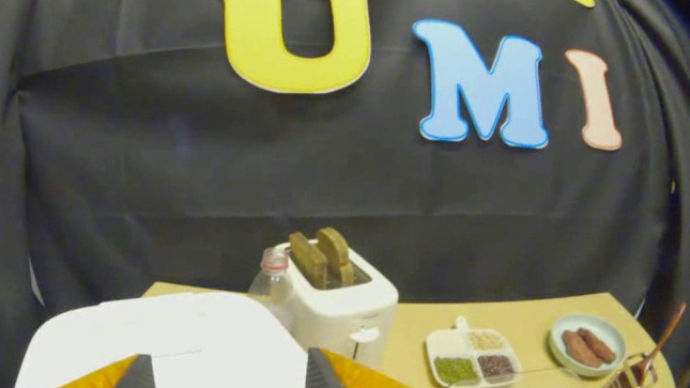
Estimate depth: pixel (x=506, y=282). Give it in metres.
around 0.845 metres
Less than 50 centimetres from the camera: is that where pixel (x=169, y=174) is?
no
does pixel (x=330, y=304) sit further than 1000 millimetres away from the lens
no
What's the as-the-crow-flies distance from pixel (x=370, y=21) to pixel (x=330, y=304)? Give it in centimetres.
around 63.9 centimetres
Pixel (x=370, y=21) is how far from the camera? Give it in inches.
around 26.3 inches
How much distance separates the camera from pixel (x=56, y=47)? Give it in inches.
around 21.9 inches
